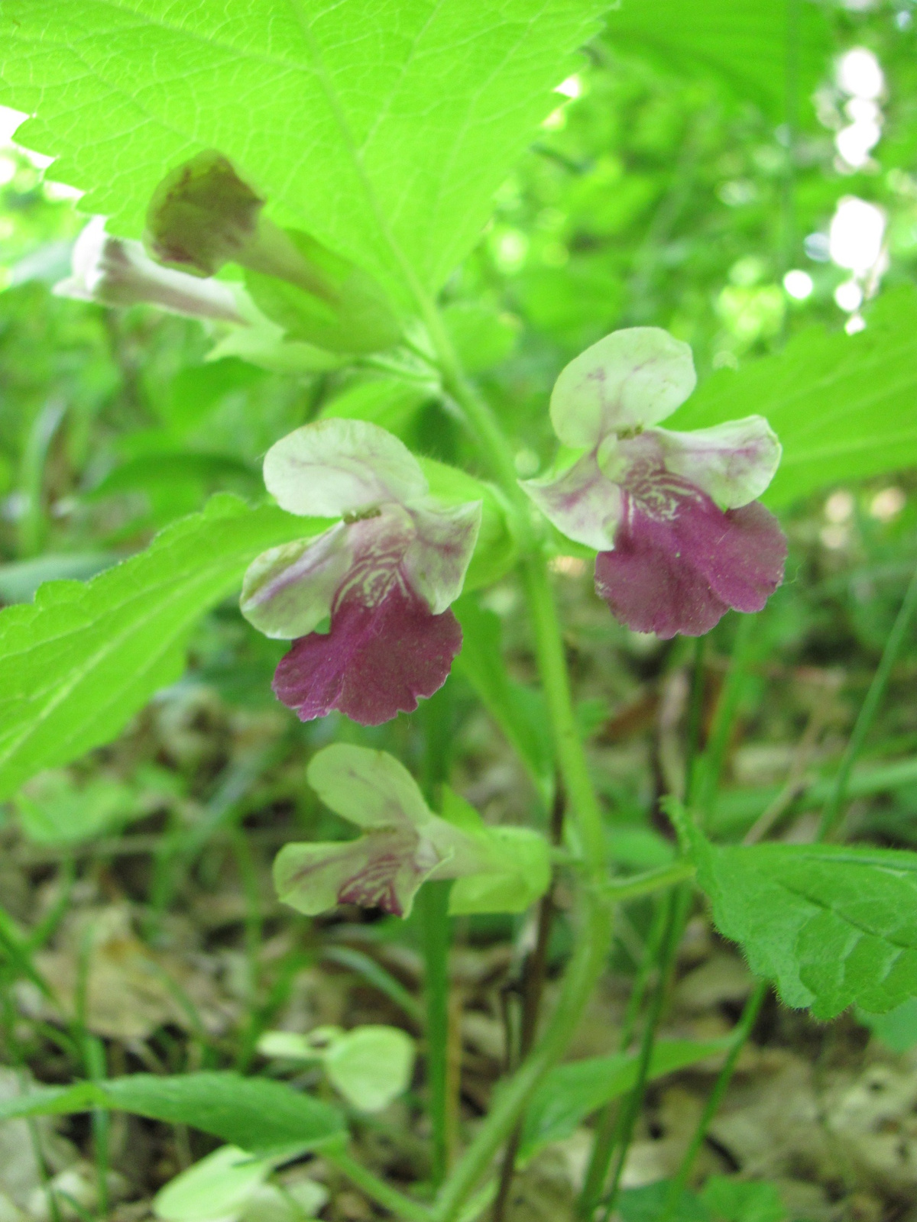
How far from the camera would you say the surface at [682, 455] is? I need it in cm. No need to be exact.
17 centimeters

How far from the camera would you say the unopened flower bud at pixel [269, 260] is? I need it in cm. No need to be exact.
18 centimeters

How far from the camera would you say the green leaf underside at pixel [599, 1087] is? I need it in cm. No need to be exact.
20 centimeters

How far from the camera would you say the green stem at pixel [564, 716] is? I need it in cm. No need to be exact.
19 centimeters

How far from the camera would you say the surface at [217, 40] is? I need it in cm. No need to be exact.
17 centimeters

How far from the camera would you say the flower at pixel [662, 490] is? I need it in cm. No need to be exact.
17 centimeters

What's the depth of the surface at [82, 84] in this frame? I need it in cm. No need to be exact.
17 centimeters

